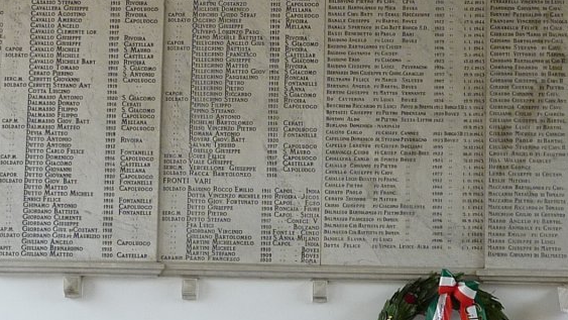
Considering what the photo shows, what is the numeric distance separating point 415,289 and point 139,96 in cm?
174

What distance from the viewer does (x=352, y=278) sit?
408 centimetres

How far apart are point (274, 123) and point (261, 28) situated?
1.67 feet

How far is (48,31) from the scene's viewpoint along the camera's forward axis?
4.19 meters

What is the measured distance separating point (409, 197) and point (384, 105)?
0.49 meters

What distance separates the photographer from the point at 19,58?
4197mm

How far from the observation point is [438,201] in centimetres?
404

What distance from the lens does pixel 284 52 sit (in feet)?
13.5

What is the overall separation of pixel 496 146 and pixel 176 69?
1732 mm

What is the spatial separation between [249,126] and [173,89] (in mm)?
454

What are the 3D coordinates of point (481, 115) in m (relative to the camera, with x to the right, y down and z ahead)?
(1.03, -0.23, 4.04)

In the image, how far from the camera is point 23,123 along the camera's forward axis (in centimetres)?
419

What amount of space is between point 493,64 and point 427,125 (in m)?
0.48

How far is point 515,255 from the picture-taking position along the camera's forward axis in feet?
13.1

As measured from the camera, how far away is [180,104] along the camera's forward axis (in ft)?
13.6

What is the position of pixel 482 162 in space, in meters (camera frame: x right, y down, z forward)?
(1.04, 0.01, 4.03)

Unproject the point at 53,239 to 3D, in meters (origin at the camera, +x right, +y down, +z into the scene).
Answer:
(-1.20, 0.41, 4.18)

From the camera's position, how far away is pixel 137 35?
4.16 meters
